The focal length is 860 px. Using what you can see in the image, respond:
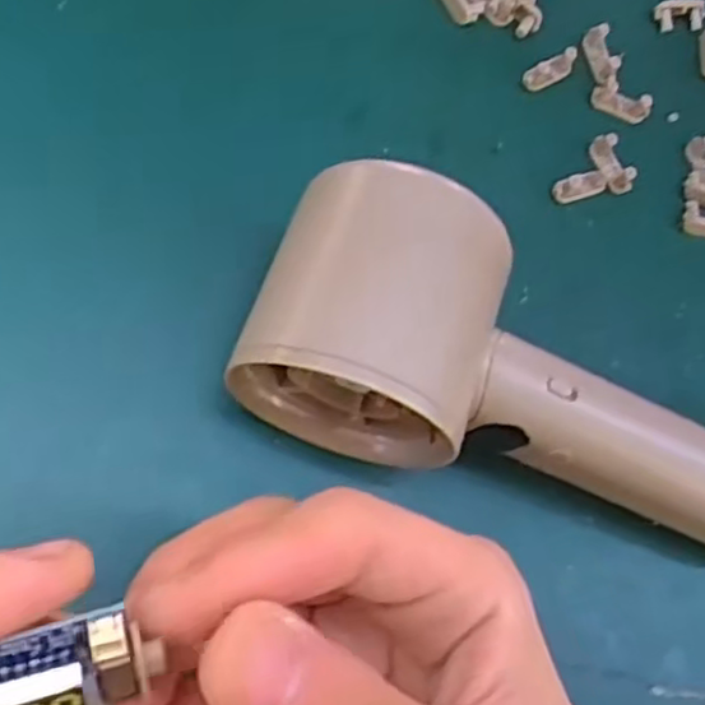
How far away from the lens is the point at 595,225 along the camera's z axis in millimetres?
274

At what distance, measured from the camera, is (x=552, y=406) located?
0.209 metres

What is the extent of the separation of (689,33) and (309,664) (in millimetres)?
261

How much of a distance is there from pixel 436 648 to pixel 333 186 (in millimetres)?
109

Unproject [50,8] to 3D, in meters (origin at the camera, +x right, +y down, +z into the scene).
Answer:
(-0.086, -0.098, 0.249)

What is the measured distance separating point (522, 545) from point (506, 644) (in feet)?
0.243

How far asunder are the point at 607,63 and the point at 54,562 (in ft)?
0.785

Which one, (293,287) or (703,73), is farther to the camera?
(703,73)

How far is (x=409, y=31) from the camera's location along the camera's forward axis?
0.276m

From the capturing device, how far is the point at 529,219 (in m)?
0.267

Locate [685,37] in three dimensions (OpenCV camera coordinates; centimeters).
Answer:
(11.4, -10.8, 30.1)

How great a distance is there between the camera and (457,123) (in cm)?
27.2

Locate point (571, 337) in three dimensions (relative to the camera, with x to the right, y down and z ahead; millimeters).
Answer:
(66, -5, 264)

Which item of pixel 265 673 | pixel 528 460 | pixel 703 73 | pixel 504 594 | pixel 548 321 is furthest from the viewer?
pixel 703 73

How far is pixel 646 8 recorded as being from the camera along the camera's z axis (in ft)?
0.986

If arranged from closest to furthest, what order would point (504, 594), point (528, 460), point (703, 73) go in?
point (504, 594)
point (528, 460)
point (703, 73)

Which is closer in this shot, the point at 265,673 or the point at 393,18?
the point at 265,673

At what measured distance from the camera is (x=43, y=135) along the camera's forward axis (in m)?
0.243

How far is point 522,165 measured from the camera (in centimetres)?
27.4

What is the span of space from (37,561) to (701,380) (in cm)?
21.5

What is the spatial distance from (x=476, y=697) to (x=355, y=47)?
0.636 feet

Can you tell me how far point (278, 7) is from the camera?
26.7cm
